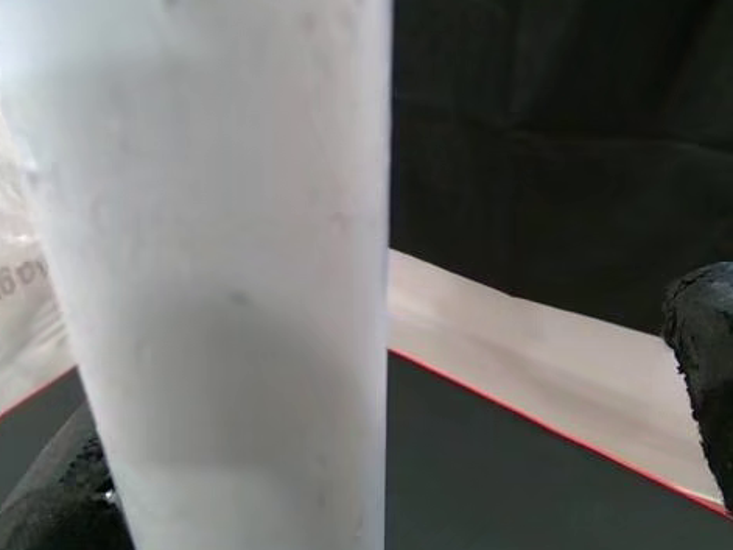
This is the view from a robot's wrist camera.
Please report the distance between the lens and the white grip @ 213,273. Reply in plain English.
Close to 5.1 centimeters.

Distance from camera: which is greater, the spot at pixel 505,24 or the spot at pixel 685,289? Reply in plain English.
The spot at pixel 505,24 is further.

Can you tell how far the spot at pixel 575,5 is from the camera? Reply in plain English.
39.8 centimeters.

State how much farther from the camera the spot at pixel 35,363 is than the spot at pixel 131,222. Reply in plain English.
Roughly 55.6 centimeters farther from the camera.

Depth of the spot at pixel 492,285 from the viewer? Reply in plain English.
Close to 55.1 centimeters.

